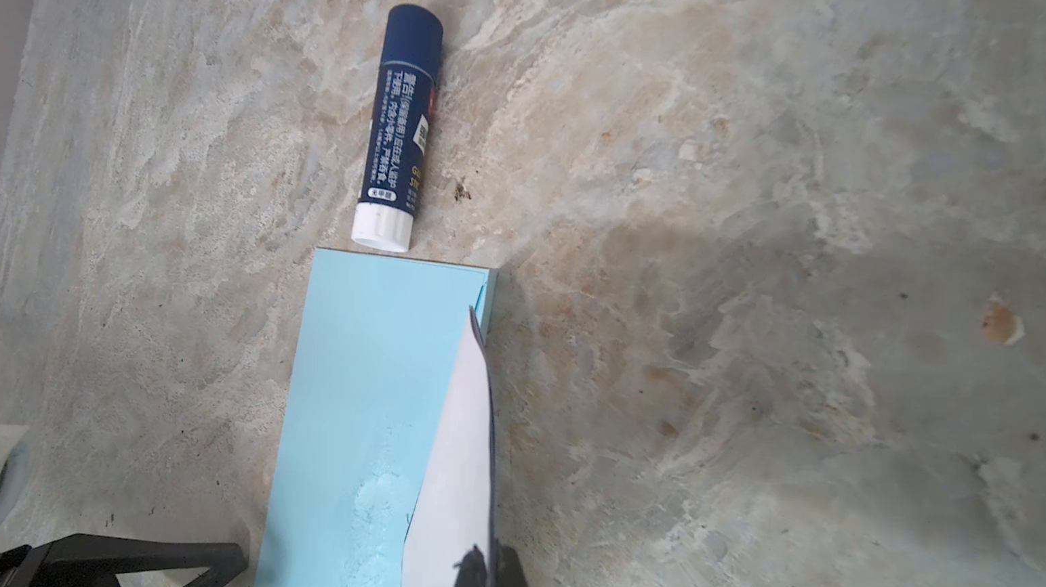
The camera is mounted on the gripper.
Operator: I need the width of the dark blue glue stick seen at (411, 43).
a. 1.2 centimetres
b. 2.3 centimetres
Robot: b
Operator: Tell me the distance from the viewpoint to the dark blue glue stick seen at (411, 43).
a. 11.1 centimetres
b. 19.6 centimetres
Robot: b
